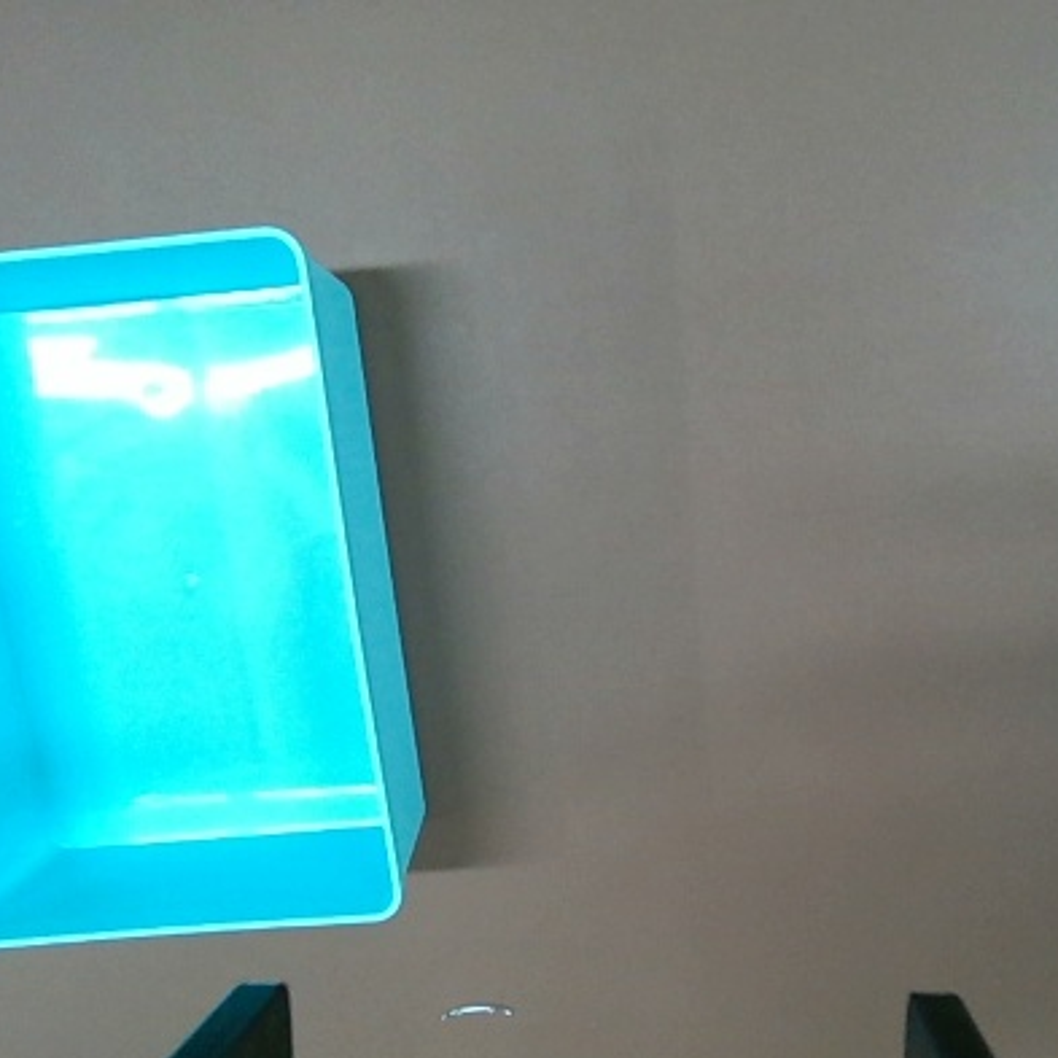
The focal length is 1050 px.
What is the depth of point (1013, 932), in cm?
63.0
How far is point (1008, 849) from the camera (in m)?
0.617
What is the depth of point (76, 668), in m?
0.591
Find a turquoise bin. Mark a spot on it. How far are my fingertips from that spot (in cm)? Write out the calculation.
Where the fingertips would meet: pixel (599, 1052), depth ~ 16.4 cm
Turquoise bin: pixel (84, 464), depth ~ 56.4 cm
Ahead = object depth - fingertip depth = 56.4 - 16.4 = 40.0 cm
Right of the fingertips ~ -30.6 cm
Down from the fingertips ~ -16.8 cm
Total distance = sqrt(ahead**2 + right**2 + down**2) = sqrt(40.0**2 + (-30.6)**2 + (-16.8)**2) = 53.1 cm
